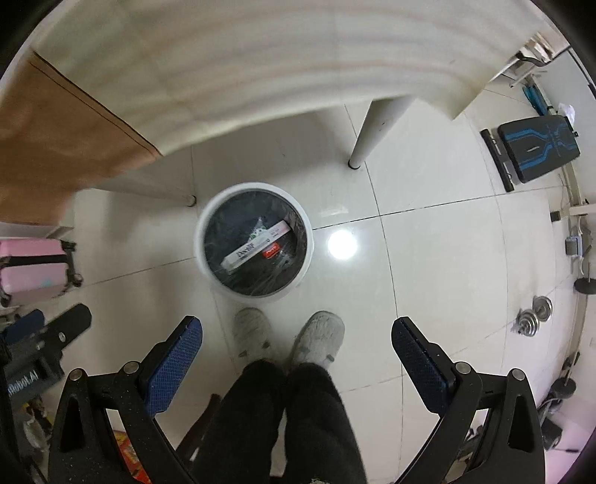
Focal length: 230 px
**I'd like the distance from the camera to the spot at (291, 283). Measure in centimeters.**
It's about 40.8 cm away.

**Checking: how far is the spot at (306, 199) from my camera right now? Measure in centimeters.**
Around 65.6 cm.

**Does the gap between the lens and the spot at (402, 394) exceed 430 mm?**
yep

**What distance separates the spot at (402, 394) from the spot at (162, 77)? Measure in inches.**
Roughly 38.9 in in a straight line.

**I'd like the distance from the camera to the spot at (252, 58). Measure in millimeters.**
Roughly 143 mm from the viewpoint.

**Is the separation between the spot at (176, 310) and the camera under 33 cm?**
nope

